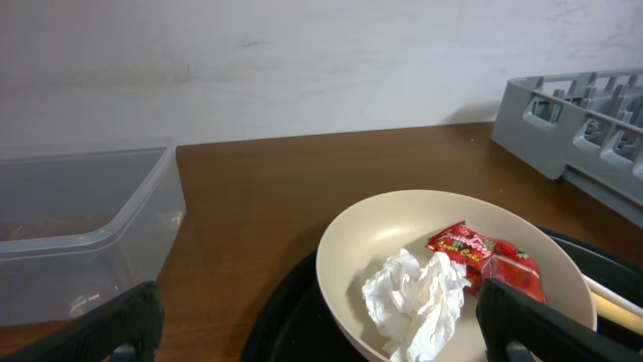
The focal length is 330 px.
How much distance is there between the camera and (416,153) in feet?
1.772

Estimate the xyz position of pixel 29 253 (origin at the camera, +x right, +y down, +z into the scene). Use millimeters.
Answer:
(-206, 51, 228)

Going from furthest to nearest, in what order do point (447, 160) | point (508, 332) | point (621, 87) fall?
point (621, 87), point (447, 160), point (508, 332)

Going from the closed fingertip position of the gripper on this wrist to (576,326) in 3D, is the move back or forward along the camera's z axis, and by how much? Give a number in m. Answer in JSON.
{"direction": "back", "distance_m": 0.027}

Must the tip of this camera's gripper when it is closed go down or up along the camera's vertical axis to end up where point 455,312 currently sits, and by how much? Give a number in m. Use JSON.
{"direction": "down", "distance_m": 0.055}

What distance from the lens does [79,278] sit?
252 millimetres

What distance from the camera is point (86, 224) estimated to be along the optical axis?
0.402m

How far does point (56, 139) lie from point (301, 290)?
557 millimetres

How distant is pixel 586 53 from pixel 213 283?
737 millimetres

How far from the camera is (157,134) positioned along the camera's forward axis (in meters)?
0.586

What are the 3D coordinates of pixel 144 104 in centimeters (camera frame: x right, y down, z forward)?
(-30.6, -13.4, 55.7)

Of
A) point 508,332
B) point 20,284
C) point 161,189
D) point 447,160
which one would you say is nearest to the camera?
point 508,332

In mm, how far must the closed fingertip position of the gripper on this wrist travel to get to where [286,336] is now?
188

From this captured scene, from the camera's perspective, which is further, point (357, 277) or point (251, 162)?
point (251, 162)

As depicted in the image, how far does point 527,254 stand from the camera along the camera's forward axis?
0.282m

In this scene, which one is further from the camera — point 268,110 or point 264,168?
point 268,110

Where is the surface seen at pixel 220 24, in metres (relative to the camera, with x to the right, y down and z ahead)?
(-0.160, -0.248, 0.511)

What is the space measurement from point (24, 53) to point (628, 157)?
0.840 meters

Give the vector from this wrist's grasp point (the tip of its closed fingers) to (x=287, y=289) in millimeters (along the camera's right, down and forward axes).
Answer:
(-29, 59, 188)

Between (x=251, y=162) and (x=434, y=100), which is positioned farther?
(x=434, y=100)

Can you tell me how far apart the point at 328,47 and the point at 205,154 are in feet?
0.910

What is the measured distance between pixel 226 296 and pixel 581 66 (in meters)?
0.729

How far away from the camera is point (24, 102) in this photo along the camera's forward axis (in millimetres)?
533

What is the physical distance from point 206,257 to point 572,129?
1.567 ft

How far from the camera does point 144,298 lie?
85 millimetres

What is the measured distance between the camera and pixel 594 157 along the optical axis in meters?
0.392

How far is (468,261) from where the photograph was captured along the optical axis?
0.970ft
